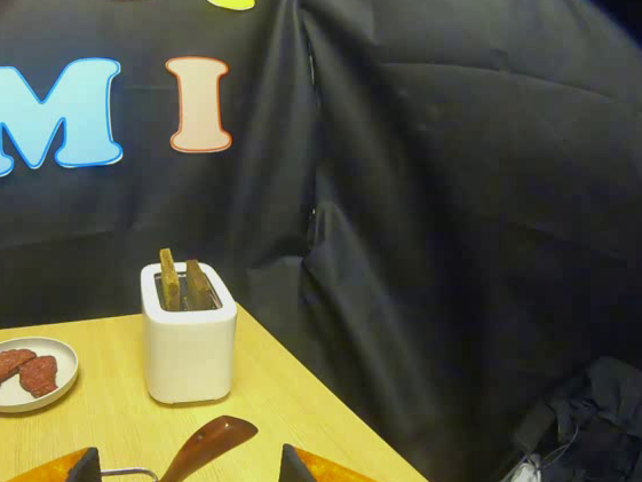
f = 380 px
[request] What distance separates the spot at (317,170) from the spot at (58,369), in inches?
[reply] 33.1 inches or so.
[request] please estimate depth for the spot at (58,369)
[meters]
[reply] I'd estimate 0.421 meters.
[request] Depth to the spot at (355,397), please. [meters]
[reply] Depth: 0.894 meters.
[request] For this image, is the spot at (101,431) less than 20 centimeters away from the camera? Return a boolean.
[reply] false
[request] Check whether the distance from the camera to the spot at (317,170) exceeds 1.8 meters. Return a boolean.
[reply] false
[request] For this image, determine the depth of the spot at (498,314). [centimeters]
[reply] Close to 75.7 centimeters.
